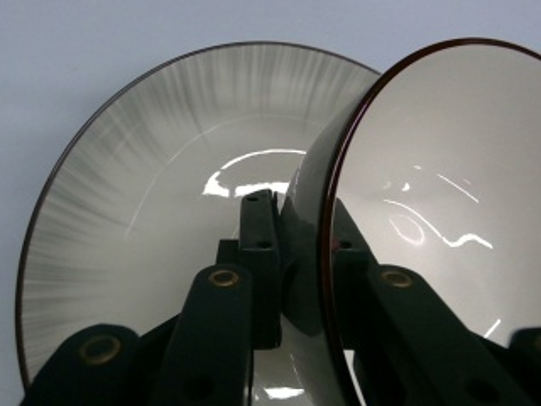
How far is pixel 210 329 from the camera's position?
0.199 ft

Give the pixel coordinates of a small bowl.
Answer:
(467, 195)

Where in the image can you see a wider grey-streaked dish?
(129, 195)

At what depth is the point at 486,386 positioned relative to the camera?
0.171ft

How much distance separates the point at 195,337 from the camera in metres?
0.059

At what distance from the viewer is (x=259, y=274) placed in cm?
8.2
